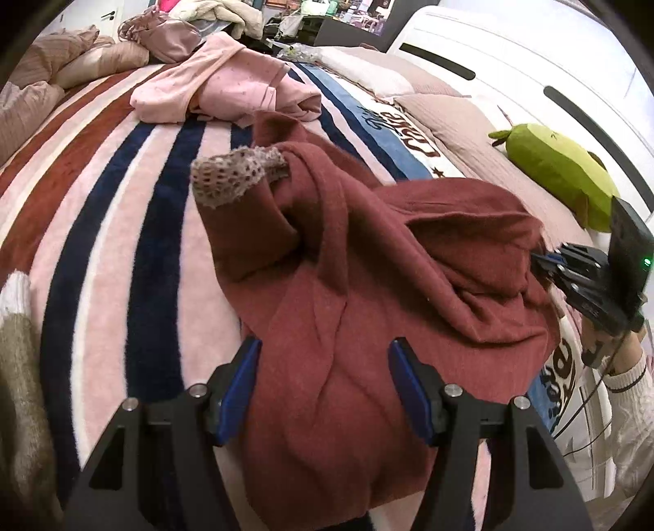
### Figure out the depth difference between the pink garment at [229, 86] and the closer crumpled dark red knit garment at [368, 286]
~3.8 inches

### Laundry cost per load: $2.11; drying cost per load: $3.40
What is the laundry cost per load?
$2.11

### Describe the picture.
Two black grippers with blue tips are near a crumpled dark red garment on a striped bed, with pillows, a green plush toy and other clothes around it.

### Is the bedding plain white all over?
No, it has stripes.

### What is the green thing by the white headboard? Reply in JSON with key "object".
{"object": "plush toy"}

